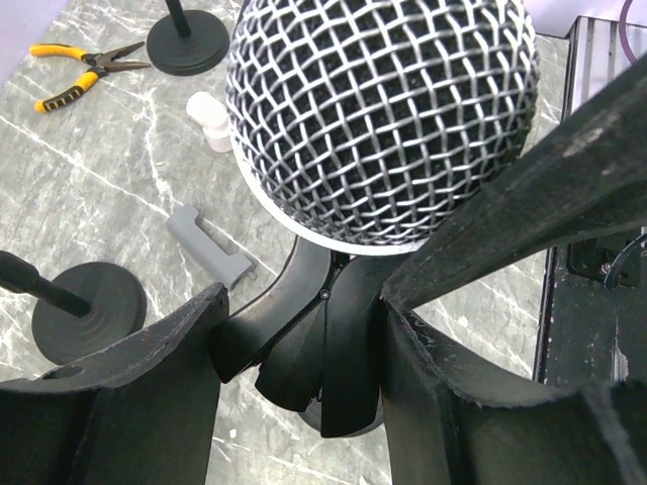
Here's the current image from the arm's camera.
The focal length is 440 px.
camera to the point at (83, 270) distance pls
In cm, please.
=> The depth is 44.8 centimetres.
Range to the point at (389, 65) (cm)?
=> Approximately 6.7 centimetres.
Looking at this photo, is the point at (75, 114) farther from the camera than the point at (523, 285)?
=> yep
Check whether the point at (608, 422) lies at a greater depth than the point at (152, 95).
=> nope
